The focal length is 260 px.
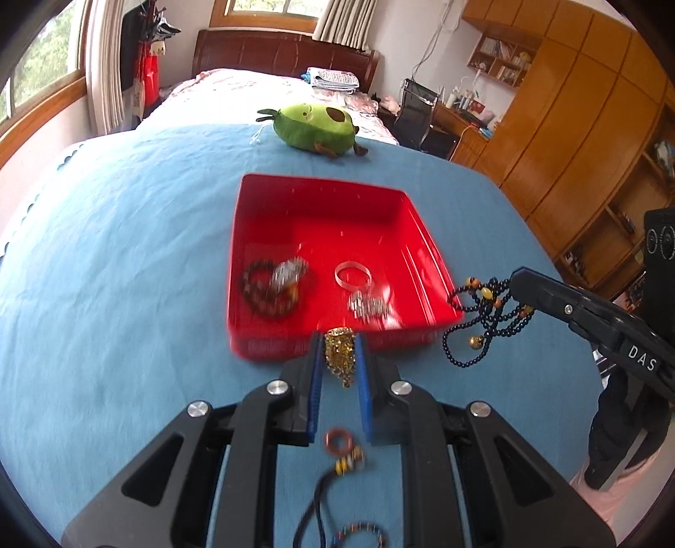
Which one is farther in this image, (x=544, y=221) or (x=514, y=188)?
(x=514, y=188)

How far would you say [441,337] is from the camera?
325 mm

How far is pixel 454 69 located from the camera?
6.613ft

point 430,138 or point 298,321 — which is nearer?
point 298,321

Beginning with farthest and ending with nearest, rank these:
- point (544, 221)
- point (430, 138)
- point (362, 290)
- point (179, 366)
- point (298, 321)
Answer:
point (430, 138)
point (544, 221)
point (362, 290)
point (298, 321)
point (179, 366)

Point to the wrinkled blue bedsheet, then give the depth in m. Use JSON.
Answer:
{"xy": [126, 252], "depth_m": 0.259}

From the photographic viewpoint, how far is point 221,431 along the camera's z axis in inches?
2.42

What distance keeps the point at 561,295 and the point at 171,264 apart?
36.9 centimetres

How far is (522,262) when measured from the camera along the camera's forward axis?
516 mm

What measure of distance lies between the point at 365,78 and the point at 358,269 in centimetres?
260.4

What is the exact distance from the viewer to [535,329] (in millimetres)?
397

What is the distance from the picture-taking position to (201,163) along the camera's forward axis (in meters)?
0.400

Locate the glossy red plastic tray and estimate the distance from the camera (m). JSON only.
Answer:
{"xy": [426, 249], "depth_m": 0.342}

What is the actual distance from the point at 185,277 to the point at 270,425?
266 millimetres

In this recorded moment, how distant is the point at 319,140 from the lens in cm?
47.4

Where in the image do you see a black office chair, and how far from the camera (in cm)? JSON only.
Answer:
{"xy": [416, 113], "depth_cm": 187.9}

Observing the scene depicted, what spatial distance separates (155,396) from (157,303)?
105mm

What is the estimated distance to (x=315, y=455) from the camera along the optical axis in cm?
20.3

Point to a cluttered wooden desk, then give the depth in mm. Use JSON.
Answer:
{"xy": [464, 122], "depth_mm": 1888}

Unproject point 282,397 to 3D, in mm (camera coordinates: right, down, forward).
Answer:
(-18, 37, 74)

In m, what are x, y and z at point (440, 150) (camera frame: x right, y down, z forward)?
(0.917, -1.156, 2.024)
